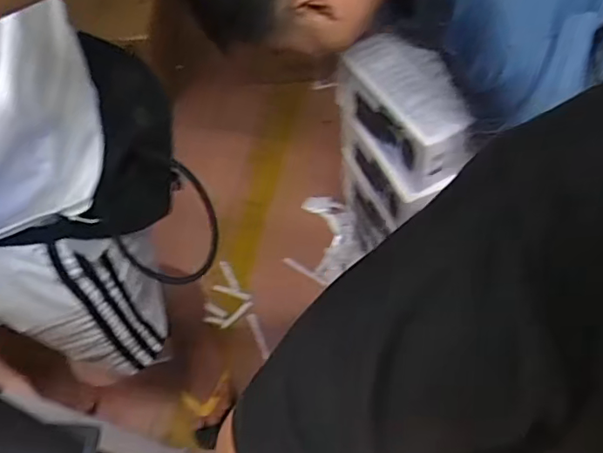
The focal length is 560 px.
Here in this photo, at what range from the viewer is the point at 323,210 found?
4.746 feet

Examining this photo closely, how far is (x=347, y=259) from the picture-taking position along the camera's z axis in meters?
1.35

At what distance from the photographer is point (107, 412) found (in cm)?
112.2

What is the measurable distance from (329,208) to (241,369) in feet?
1.54

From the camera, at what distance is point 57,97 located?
0.41 m

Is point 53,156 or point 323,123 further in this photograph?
point 323,123

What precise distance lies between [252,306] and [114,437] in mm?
664

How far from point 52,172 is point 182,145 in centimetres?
111.5

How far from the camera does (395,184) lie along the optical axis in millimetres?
916

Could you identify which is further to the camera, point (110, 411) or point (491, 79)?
point (110, 411)

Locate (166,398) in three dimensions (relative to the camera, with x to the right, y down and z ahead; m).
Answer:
(-0.282, 0.360, 1.170)

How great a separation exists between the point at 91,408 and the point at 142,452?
469 mm

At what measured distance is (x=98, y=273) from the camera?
20.84 inches

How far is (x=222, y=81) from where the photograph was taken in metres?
1.69

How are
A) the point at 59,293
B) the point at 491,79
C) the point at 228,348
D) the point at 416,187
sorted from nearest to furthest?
1. the point at 59,293
2. the point at 491,79
3. the point at 416,187
4. the point at 228,348

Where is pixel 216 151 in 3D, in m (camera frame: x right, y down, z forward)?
(-0.237, -0.210, 1.558)

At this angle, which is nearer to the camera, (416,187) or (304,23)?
(304,23)

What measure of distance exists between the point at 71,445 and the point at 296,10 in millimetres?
523

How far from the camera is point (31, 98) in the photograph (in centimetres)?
38.0

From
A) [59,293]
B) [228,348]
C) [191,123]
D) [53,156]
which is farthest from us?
[191,123]

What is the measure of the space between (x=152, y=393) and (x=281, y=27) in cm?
80.4

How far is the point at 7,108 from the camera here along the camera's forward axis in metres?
0.36

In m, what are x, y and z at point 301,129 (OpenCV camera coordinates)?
(-0.001, -0.289, 1.663)
